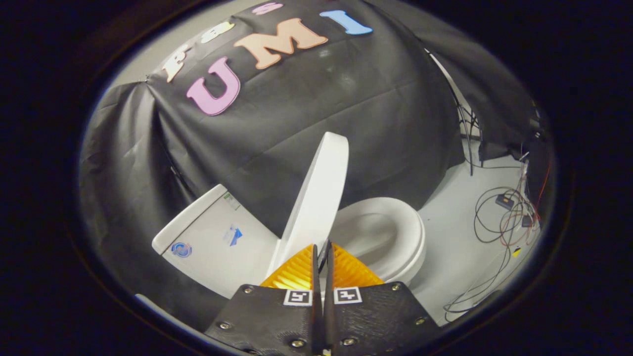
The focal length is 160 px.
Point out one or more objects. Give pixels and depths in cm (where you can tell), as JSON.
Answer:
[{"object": "thin metal stand", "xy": [467, 135]}, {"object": "floor", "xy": [455, 237]}, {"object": "toilet seat", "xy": [395, 233]}, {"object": "white tank", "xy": [212, 237], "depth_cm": 31.9}, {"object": "toilet lid", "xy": [317, 198], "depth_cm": 14.6}]

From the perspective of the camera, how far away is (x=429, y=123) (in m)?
0.583

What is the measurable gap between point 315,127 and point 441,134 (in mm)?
631

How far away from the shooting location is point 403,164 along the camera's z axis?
0.665 m

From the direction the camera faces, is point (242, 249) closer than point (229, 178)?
Yes

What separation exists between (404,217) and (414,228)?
4.2cm

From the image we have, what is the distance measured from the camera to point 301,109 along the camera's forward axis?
1.942 feet

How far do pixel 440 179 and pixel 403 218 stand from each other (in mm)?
648

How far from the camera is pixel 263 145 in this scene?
658 mm

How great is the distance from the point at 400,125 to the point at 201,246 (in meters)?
0.829

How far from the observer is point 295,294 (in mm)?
65

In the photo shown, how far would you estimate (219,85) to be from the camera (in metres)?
0.528

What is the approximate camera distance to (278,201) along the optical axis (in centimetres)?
77.5

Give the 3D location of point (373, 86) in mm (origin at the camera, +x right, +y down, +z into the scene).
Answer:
(218, -465, 527)

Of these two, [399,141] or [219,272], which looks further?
[399,141]

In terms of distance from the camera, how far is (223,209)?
0.415 m

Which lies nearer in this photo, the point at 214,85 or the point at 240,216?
the point at 240,216

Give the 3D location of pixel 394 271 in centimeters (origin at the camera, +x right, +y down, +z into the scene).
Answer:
(13.5, 18.3, 23.5)
